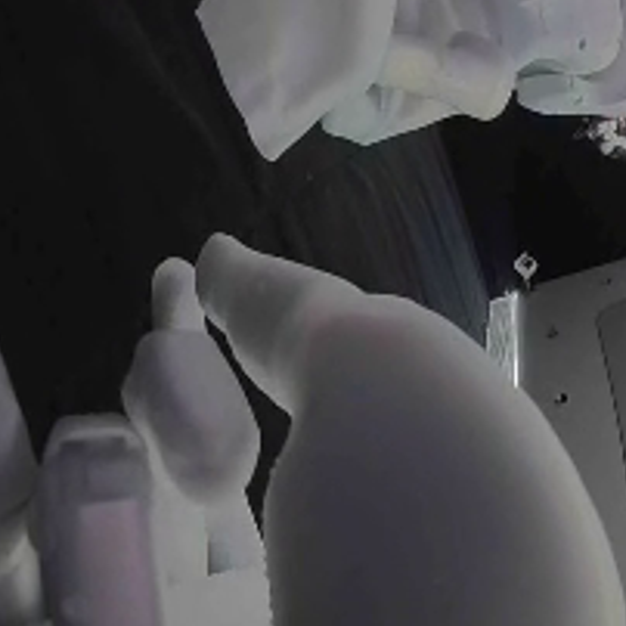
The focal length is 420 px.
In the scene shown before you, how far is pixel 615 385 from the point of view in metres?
1.886

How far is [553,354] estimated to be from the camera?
2355 mm

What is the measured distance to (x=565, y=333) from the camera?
2.442 metres

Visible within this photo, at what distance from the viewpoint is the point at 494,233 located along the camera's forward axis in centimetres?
304.3

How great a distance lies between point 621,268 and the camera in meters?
2.586

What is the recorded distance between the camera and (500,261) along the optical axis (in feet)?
10.233

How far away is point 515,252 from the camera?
303.9cm

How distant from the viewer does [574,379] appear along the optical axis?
82.29 inches

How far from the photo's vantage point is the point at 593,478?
1572 mm
